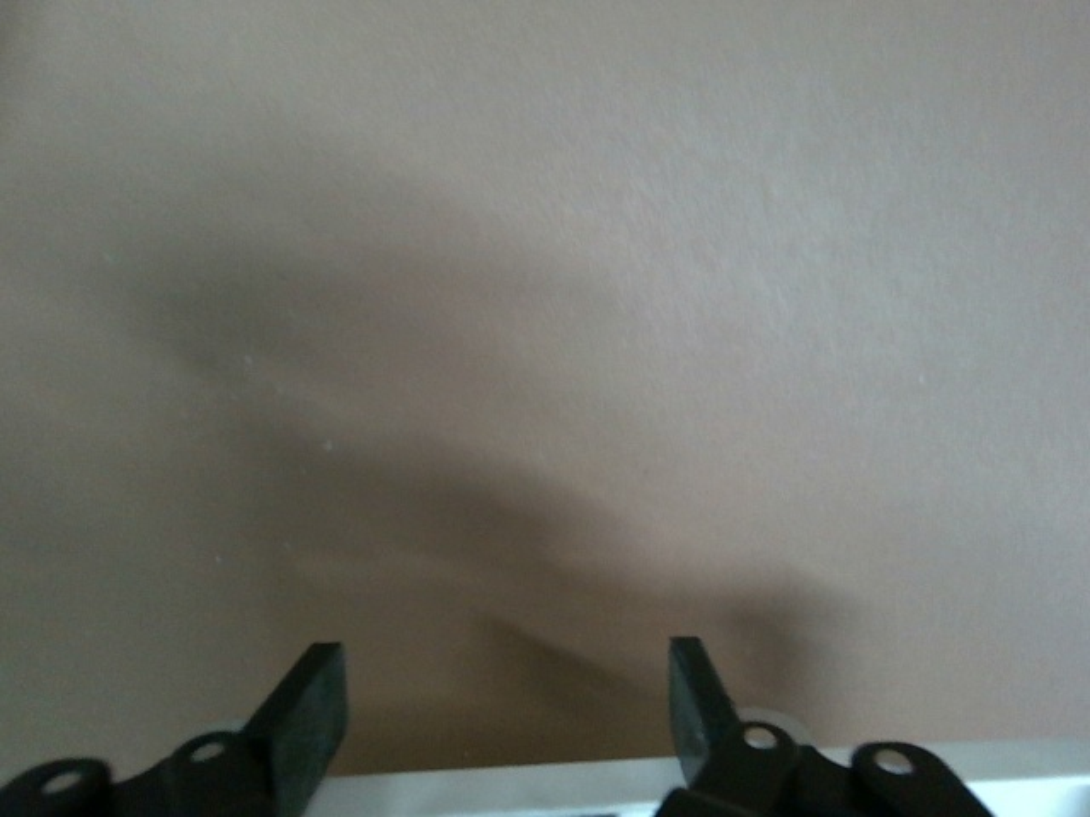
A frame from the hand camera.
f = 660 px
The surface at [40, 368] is 0 millimetres above the tabletop.
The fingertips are 42 millimetres off the tabletop.
